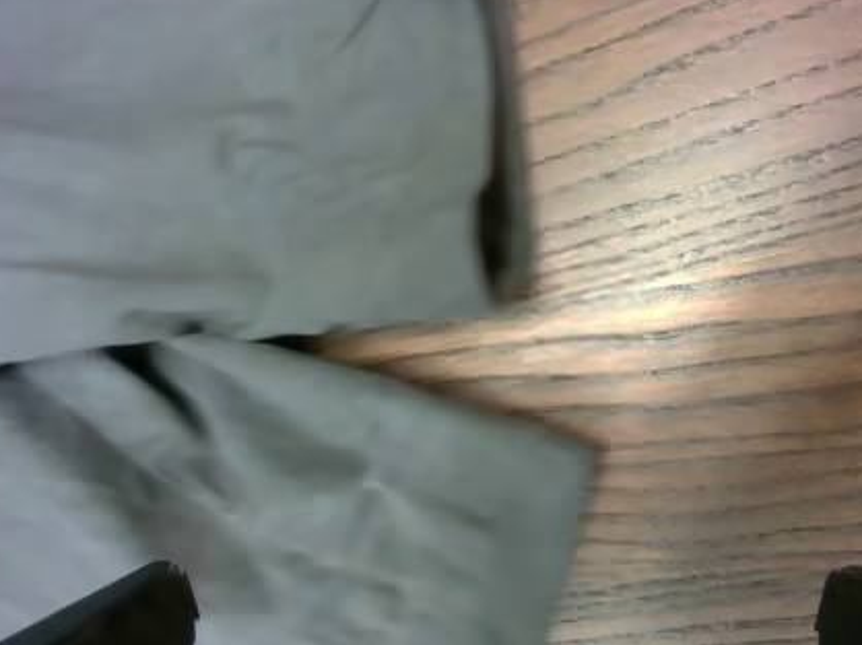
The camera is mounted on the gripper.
* **required lateral move for the grey cloth at (170, 165):** Left
* **Cam view up-or-down from the gripper's centerline for the grey cloth at (170, 165):** Up
* **forward distance from the jaw tips along the gripper's pointing direction to the grey cloth at (170, 165):** 0.136m
